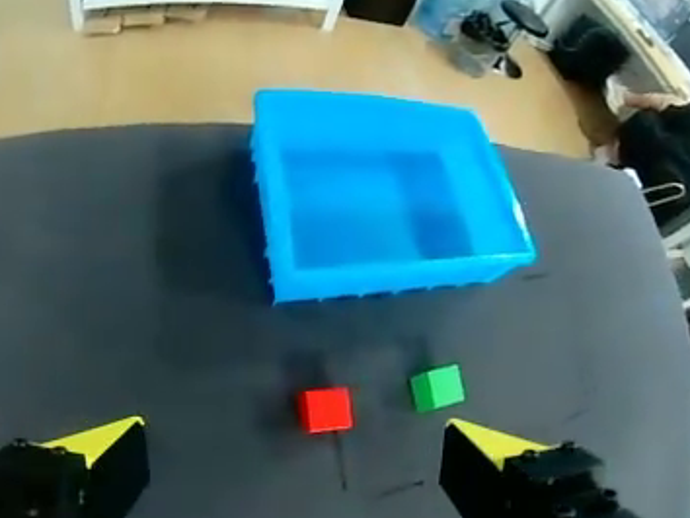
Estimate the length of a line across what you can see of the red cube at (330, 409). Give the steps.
Actual size: about 3.5 cm
Edge pixels: (299, 413), (349, 408)
Apparent size = sqrt((349 - 299)^2 + (413 - 408)^2) = 50 px
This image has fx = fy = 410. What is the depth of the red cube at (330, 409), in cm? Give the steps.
Depth = focal length * actual size / apparent size = 410 * 3.5 / 50 = 28.7 cm
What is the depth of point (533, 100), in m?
1.855
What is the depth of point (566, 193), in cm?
46.9
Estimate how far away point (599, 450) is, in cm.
33.5
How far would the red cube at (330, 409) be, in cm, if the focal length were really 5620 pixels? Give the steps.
Depth = focal length * actual size / apparent size = 5620 * 3.5 / 50 = 393.4 cm
